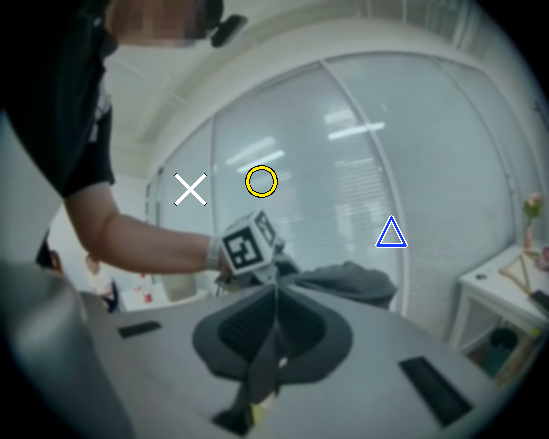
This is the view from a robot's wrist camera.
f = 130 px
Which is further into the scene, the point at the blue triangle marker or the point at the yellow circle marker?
The point at the yellow circle marker
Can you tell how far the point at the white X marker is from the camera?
1.08 m
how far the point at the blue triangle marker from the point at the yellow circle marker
0.76 m
